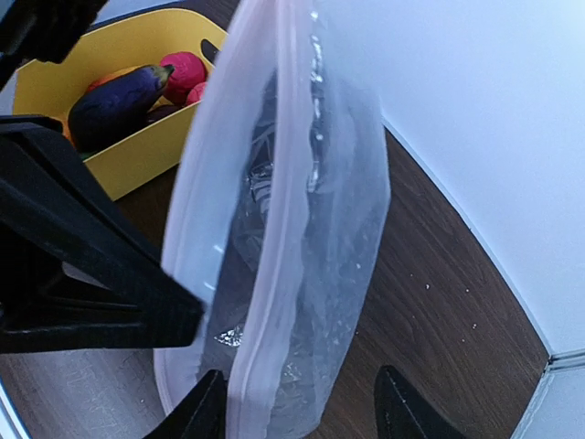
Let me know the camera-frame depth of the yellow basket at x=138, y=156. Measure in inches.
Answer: 11.5in
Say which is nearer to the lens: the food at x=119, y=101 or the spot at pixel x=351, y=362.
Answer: the food at x=119, y=101
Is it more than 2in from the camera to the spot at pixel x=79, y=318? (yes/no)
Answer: yes
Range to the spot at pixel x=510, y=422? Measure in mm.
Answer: 355mm
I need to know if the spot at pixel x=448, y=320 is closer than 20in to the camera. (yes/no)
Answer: yes
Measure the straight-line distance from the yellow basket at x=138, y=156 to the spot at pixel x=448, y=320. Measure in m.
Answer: 0.458m
